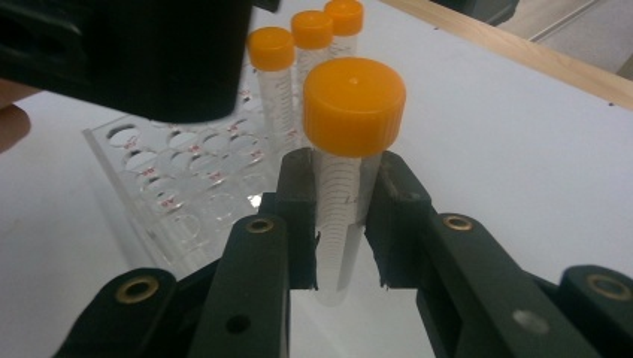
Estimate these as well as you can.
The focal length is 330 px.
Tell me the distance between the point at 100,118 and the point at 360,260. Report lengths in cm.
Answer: Just about 25.9 cm.
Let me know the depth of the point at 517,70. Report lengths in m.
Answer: Looks like 0.342 m.
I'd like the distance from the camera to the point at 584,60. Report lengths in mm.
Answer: I'd say 1596 mm.
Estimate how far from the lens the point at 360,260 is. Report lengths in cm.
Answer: Somewhere near 20.7 cm.
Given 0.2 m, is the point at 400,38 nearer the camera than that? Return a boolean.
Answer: False
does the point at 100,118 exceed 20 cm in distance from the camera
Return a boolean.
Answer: True
